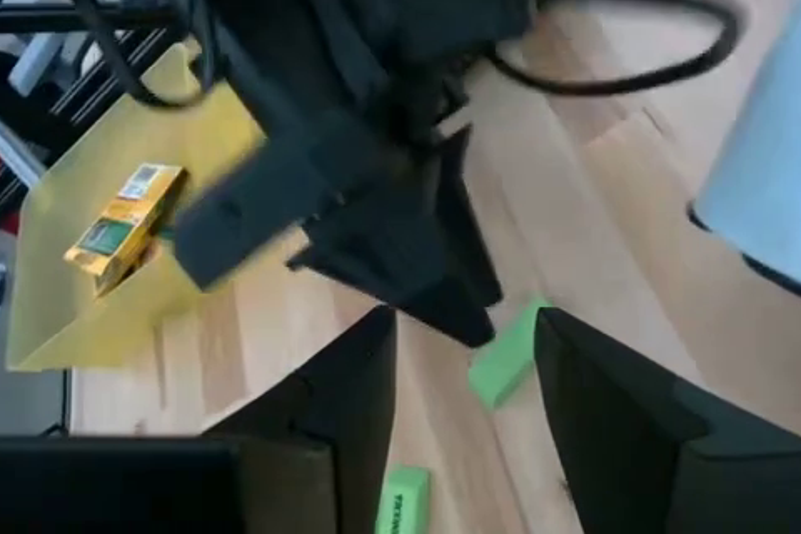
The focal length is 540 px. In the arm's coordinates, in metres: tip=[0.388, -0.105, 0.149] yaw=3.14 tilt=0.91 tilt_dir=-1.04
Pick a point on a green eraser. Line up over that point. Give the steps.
Green eraser: pixel (503, 364)
Where the gripper would land: (643, 396)
Offset right in the picture: about -0.062 m
Offset up in the picture: about 0.018 m
Picture right, in the arm's axes = (cos(yaw), sin(yaw)) = (cos(3.14), sin(3.14)) = (-1.000, 0.002)
Picture up, in the arm's axes = (-sin(yaw), cos(yaw)) = (-0.002, -1.000)
Move = offset right * picture right + offset up * picture up = -0.062 * (-1.000, 0.002) + 0.018 * (-0.002, -1.000) = (0.062, -0.018) m
Goal = tip + move = (0.388, -0.105) + (0.062, -0.018) = (0.450, -0.123) m
Distance to move = sqrt(0.062^2 + (-0.018)^2) = 0.065 m
Lined up before the move (within 0.02 m)? 0.065 >= 0.02, so no
